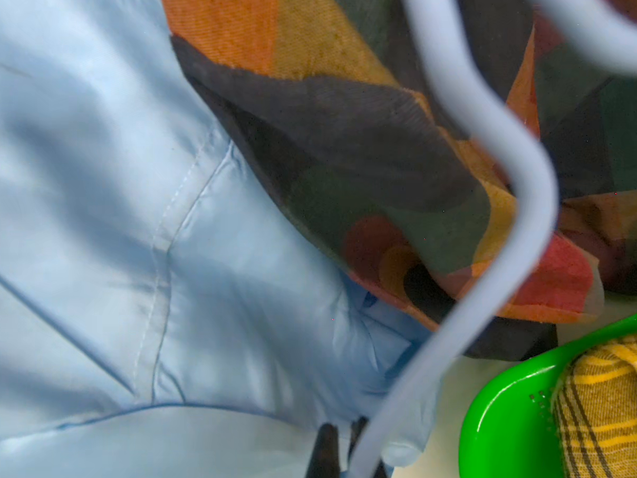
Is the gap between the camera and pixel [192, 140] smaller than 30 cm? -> Yes.
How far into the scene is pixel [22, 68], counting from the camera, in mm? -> 99 mm.
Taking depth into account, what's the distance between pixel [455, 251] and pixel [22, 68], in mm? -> 154 mm.
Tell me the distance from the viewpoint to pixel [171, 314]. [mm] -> 125 mm.
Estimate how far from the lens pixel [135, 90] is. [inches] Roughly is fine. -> 5 in.
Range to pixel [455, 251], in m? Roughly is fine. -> 0.15 m.
